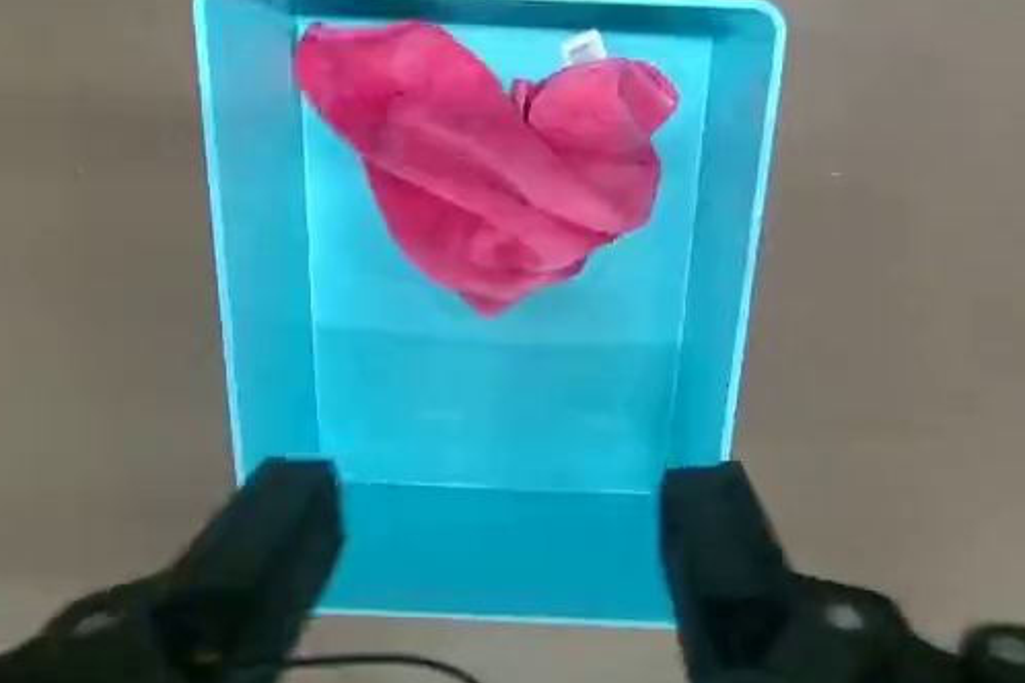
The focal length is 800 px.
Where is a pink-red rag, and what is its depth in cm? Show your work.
Position in the image: (492, 169)
Edge pixels: (448, 288), (487, 67)
Size in pixels = √((487 - 448)² + (288 - 67)²) = 224 px
Real size ≈ 11.8 cm
Depth = focal length · real size / size in pixels = 800 · 11.8 / 224 = 42.1 cm
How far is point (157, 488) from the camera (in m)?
0.51
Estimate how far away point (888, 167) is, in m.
0.45
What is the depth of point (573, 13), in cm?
39.4
